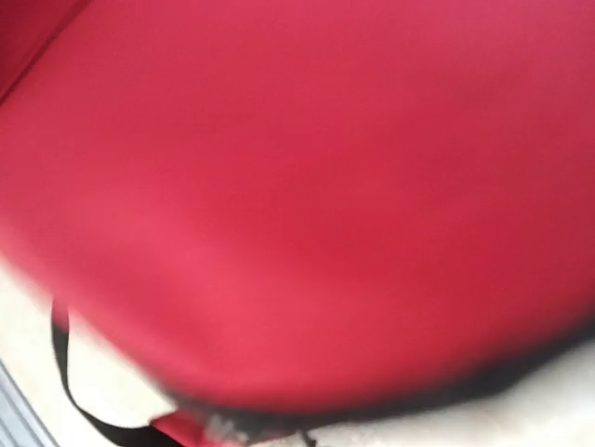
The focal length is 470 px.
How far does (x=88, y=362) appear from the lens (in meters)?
0.320

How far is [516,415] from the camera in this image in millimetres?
192

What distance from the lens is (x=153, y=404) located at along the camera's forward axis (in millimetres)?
288

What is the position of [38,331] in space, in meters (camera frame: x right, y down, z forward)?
(-0.206, 0.087, 0.352)

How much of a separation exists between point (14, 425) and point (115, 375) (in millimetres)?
152

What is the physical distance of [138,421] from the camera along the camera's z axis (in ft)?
0.960

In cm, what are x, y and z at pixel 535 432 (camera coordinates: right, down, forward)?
(10.8, 9.3, 18.8)

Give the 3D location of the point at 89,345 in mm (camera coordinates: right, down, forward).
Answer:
(-147, 88, 321)

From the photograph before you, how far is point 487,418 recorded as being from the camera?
19.8 centimetres

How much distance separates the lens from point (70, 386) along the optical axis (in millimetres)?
328

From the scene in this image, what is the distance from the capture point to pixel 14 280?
37.5 cm

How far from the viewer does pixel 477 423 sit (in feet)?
0.655

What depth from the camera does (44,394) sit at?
0.343m
